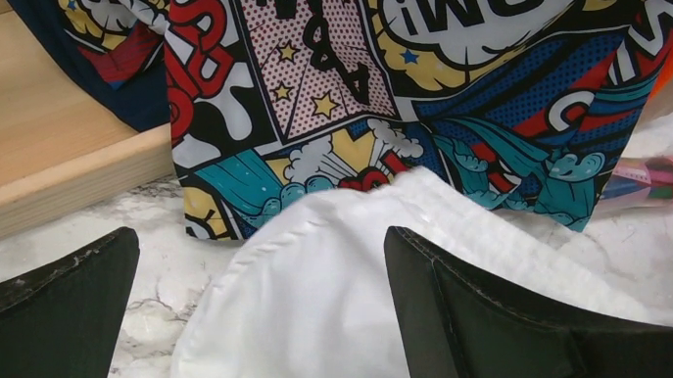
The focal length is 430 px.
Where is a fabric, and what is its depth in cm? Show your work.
Position in the image: (370, 60)
Opposite edges: (168, 91), (649, 91)
Apparent size = 649 - 168 = 481 px
Actual size ≈ 27.5 cm
Depth = focal length × actual size / apparent size = 430 × 27.5 / 481 = 24.6 cm
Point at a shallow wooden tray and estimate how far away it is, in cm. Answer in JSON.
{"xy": [19, 153], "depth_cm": 35.3}
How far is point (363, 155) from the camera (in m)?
0.319
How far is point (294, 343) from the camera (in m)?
0.285
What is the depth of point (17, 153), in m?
0.353
